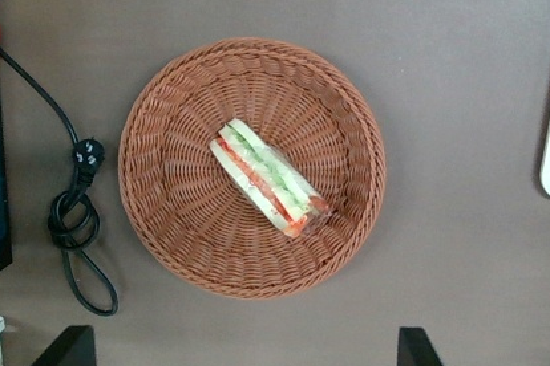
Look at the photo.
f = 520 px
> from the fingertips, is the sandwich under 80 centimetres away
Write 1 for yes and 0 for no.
1
